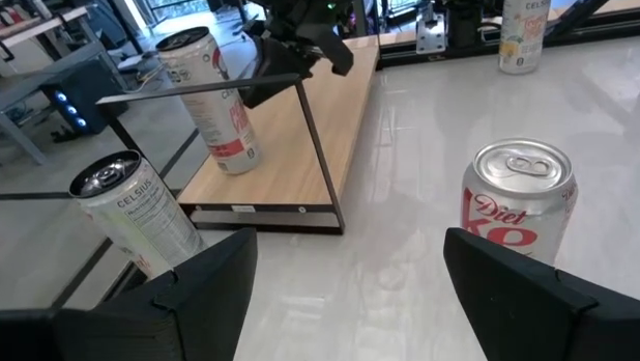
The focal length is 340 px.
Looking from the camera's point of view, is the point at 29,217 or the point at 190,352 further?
the point at 29,217

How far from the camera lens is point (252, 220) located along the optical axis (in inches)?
15.59

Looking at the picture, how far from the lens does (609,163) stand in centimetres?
35.1

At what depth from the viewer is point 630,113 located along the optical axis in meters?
0.40

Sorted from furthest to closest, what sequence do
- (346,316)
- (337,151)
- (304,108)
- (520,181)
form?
(337,151) > (346,316) > (304,108) > (520,181)

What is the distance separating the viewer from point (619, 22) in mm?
562

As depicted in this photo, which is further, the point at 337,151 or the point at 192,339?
the point at 337,151

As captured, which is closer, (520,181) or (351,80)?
(520,181)

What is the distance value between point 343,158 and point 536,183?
22.0 cm

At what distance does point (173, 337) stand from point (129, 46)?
4689 millimetres

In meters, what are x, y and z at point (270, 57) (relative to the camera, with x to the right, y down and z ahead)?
(-0.054, -0.135, 0.370)

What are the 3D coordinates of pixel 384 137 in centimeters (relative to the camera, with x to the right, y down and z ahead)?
(9.4, -6.2, 48.9)

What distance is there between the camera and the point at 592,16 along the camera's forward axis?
22.80 inches

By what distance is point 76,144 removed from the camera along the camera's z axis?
295.6cm

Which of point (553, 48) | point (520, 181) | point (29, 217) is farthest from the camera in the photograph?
point (29, 217)

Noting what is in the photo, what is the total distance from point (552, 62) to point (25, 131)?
3877 millimetres

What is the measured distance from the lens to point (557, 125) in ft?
1.37

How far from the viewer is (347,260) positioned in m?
0.34

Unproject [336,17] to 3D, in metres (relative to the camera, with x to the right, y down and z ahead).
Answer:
(0.018, -0.185, 0.382)

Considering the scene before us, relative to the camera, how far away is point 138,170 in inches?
9.86

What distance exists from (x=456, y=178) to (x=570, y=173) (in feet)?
0.63

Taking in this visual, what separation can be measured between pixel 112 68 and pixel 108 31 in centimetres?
67.3

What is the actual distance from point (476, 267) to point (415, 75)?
58.8 centimetres
